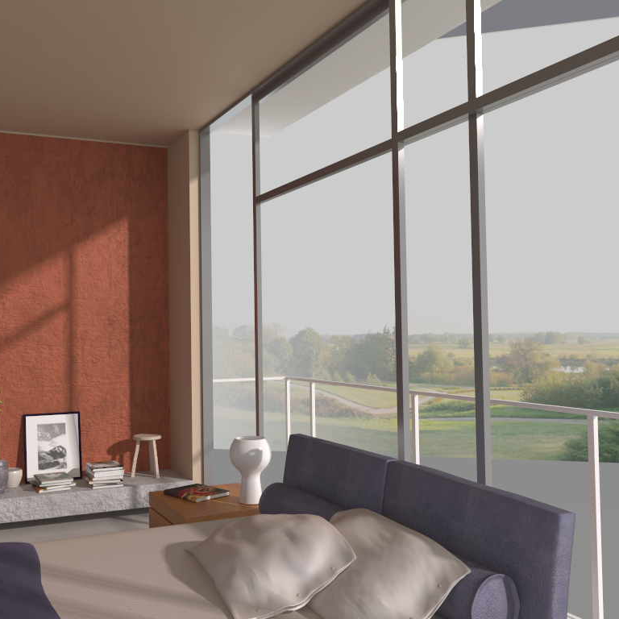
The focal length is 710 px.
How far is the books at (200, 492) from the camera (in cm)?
399.4
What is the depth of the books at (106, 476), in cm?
574.5
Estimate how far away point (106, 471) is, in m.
5.73
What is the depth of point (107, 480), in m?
5.71
